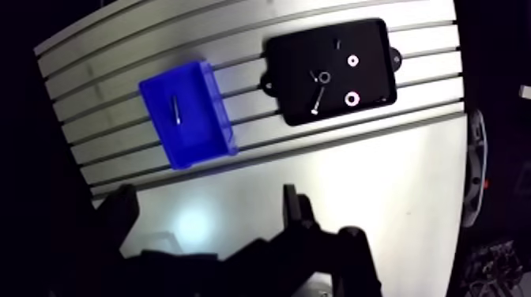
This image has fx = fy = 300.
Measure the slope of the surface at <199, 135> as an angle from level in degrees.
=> Approximately 1 degree.
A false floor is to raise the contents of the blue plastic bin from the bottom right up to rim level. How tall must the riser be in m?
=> Approximately 0.074 m.
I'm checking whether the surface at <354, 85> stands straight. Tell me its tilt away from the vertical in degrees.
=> Approximately 88 degrees.
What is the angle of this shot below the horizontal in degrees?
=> Approximately 70 degrees.
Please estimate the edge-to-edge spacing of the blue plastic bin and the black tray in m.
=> Approximately 0.065 m.
